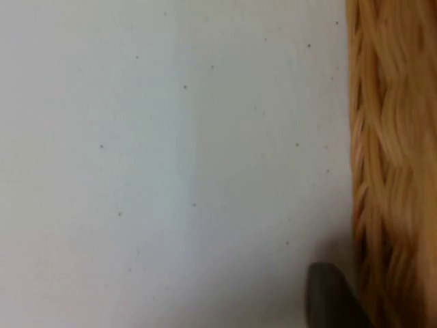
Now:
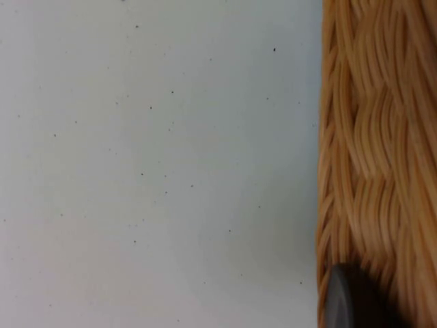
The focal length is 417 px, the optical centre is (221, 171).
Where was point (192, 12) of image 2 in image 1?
out of view
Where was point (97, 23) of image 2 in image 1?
out of view
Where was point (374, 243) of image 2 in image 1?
moved
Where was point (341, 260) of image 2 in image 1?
on the gripper
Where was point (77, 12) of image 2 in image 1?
out of view
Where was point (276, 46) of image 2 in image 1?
out of view
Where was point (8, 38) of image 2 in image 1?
out of view
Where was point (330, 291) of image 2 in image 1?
on the gripper
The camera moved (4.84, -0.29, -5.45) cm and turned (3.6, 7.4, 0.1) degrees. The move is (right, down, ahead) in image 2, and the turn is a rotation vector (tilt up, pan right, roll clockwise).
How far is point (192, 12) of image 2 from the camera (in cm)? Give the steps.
Match in image 1: out of view, so can't triangulate
Estimated depth ~ 21.9 cm
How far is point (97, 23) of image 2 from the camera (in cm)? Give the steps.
Match in image 1: out of view, so can't triangulate
Estimated depth ~ 19.9 cm
